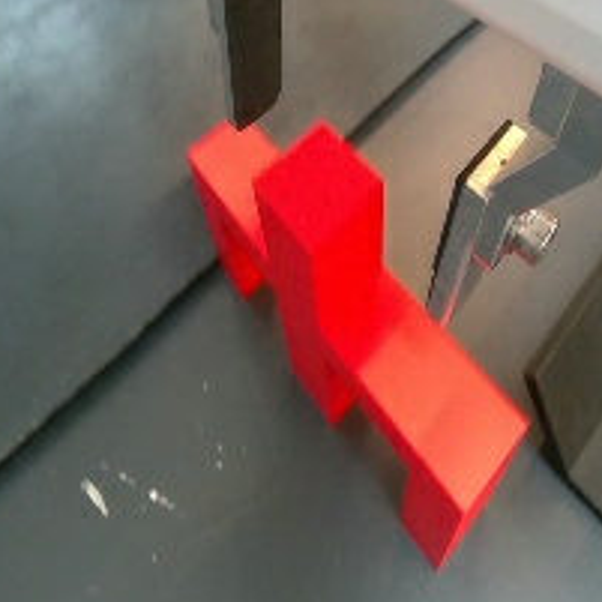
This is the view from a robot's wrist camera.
Pixel [274, 241] appears at a camera distance of one hundred sixty millimetres.
The camera sees pixel [4, 438] at a depth of two hundred twenty-one millimetres.
As for pixel [585, 136] and pixel [214, 85], the farther away is pixel [214, 85].
The scene depth at pixel [22, 327] is two hundred twenty-two millimetres.
The z-distance from the camera to pixel [178, 262] is two hundred forty-nine millimetres.
From the lens, pixel [384, 453] is about two hundred eleven millimetres away.
